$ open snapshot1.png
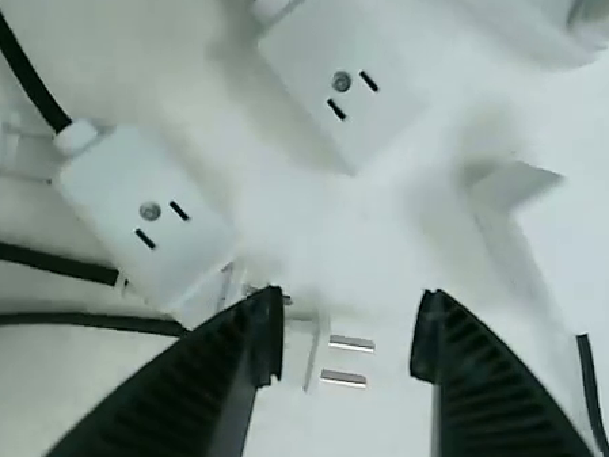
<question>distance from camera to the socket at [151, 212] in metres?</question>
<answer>approx. 0.166 m</answer>
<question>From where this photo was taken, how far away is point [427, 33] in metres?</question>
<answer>approx. 0.188 m</answer>
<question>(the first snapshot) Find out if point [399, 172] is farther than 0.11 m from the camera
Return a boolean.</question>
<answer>true</answer>
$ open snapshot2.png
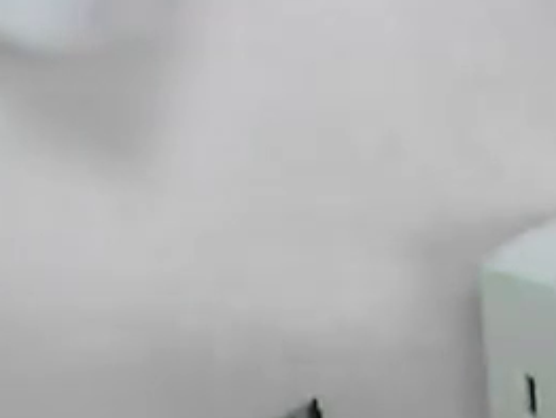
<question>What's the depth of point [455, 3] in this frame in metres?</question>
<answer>approx. 0.104 m</answer>
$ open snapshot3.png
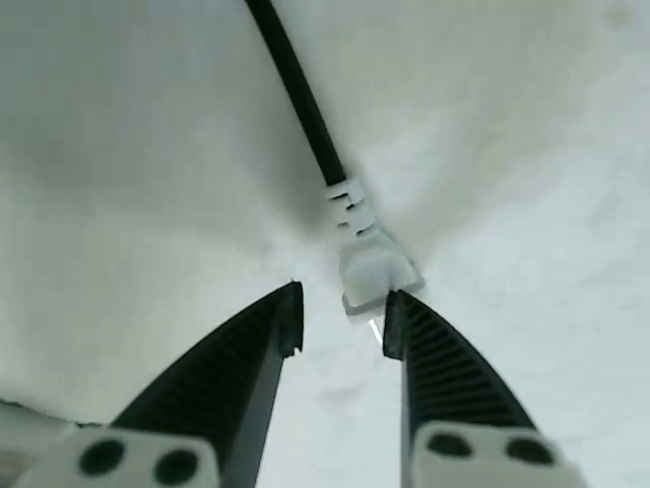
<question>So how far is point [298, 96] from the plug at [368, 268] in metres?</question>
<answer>approx. 0.050 m</answer>
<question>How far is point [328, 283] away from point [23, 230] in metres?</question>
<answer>approx. 0.092 m</answer>
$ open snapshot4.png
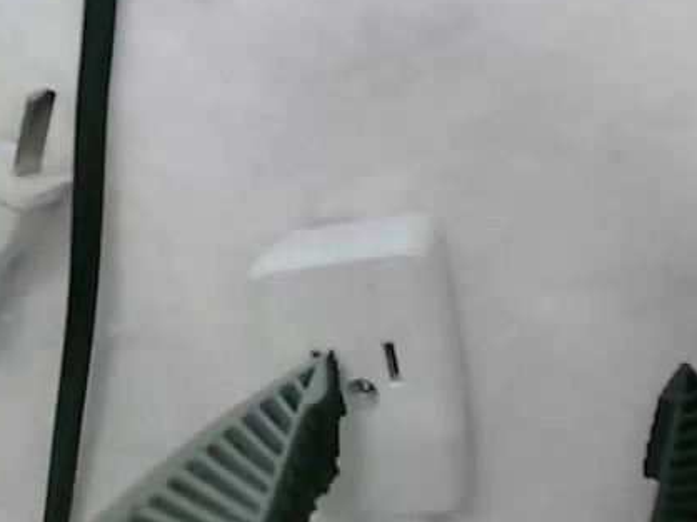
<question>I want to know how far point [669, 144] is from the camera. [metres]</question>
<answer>approx. 0.118 m</answer>
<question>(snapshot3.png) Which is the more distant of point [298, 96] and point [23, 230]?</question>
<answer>point [23, 230]</answer>
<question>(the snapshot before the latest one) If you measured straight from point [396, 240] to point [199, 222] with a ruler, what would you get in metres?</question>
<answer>approx. 0.056 m</answer>
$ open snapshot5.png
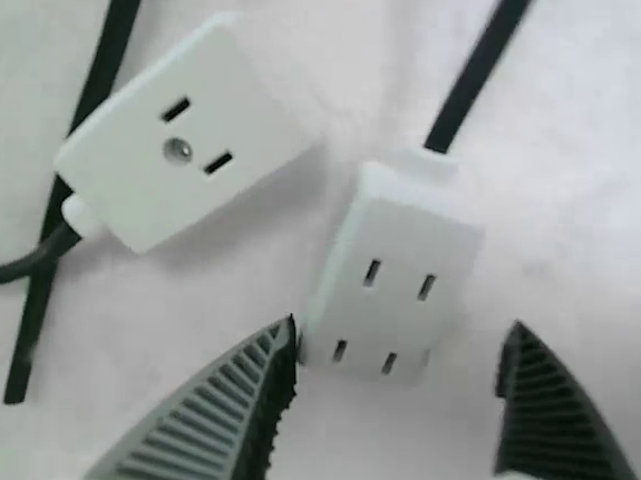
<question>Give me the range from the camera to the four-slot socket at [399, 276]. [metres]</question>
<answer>approx. 0.106 m</answer>
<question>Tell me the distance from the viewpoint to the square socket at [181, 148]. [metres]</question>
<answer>approx. 0.095 m</answer>
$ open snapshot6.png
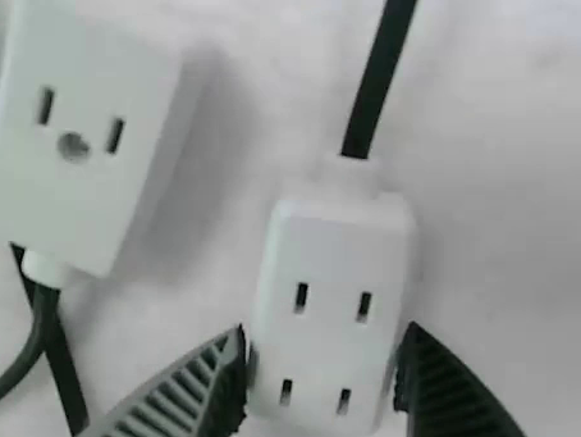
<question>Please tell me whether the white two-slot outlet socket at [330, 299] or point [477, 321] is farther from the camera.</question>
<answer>point [477, 321]</answer>
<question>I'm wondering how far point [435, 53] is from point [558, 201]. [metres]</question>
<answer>approx. 0.041 m</answer>
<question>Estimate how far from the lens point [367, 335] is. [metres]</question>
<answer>approx. 0.113 m</answer>
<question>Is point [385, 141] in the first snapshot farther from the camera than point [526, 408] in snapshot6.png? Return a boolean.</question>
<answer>true</answer>
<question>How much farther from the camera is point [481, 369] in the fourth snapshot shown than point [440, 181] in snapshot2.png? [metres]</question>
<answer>0.020 m</answer>
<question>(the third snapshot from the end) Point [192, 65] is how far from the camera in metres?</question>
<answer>approx. 0.121 m</answer>
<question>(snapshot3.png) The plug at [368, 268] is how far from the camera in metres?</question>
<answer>approx. 0.129 m</answer>
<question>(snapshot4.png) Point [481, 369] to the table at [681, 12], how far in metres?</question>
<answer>approx. 0.066 m</answer>
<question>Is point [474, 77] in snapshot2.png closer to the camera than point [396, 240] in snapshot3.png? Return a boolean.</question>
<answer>true</answer>
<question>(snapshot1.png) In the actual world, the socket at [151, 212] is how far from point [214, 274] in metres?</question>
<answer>approx. 0.032 m</answer>
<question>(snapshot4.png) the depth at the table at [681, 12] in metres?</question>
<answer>approx. 0.111 m</answer>
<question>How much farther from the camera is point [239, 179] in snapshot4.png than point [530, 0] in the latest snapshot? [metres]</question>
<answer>0.022 m</answer>
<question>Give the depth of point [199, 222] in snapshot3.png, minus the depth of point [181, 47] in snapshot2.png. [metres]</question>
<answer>0.024 m</answer>
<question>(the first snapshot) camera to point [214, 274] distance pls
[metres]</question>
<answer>approx. 0.187 m</answer>
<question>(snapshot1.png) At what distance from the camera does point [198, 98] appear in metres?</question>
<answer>approx. 0.184 m</answer>
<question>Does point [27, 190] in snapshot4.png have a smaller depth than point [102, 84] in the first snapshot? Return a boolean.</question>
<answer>true</answer>
